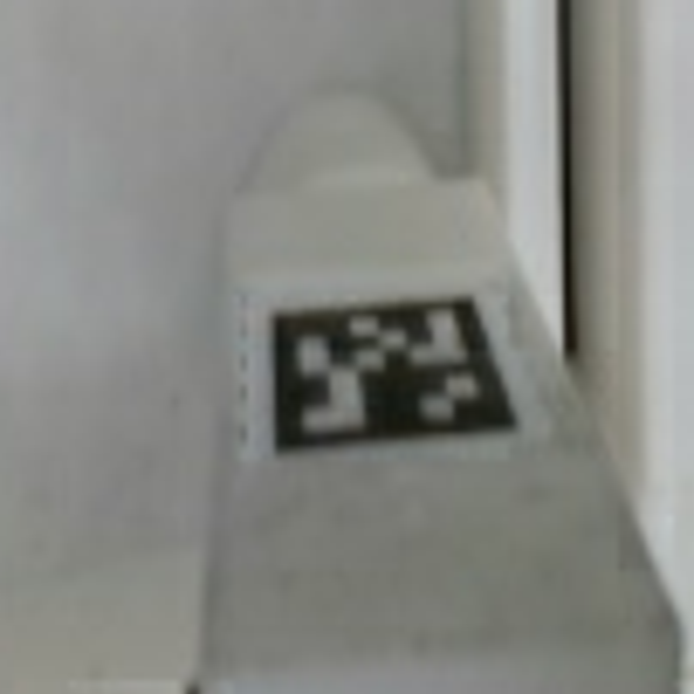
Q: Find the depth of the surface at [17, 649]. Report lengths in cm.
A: Around 15.3cm.
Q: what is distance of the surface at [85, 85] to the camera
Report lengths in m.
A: Around 0.147m.
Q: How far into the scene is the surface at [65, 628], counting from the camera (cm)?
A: Around 15.5cm.
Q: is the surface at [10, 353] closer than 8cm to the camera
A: No.
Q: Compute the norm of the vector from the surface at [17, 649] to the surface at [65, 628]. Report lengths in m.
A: Around 0.007m.
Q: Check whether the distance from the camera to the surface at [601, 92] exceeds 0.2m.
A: No.
